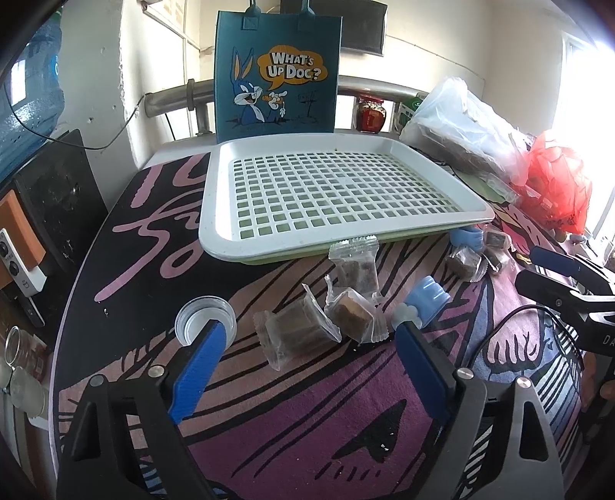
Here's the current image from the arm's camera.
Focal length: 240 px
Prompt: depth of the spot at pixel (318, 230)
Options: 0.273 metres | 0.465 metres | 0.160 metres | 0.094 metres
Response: 0.160 metres

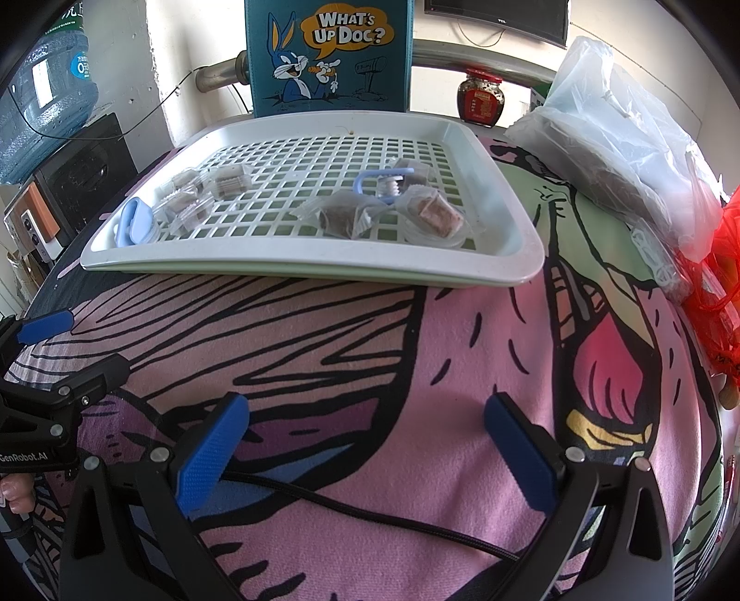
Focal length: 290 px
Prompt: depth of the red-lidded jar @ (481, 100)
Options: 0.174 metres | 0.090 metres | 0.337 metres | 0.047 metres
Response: 0.337 metres

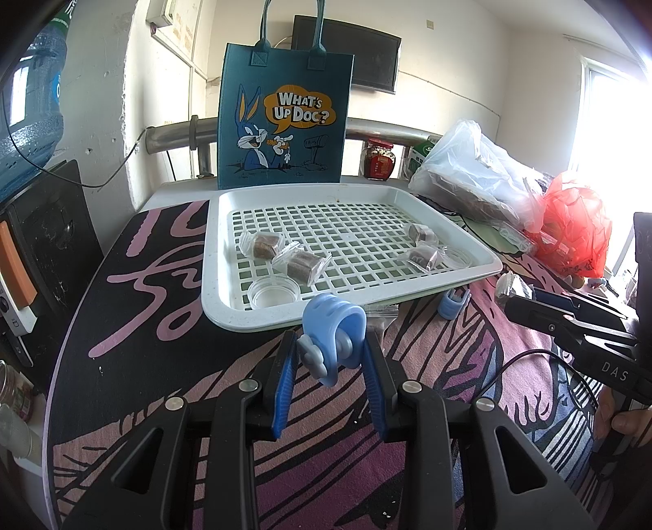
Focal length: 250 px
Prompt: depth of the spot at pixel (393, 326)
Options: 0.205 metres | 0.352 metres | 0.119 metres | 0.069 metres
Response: 0.205 metres

